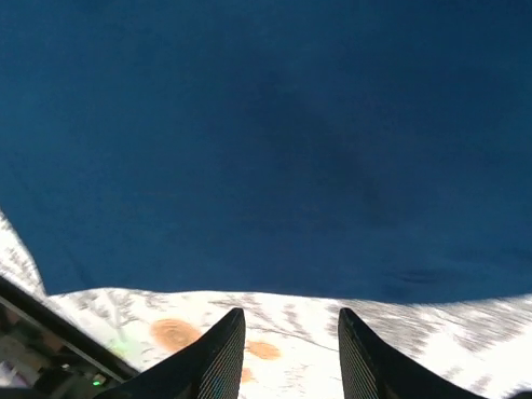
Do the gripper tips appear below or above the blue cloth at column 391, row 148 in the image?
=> below
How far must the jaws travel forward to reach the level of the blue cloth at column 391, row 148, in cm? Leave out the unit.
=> 5
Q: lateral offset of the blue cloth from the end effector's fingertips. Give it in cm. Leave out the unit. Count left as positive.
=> -4
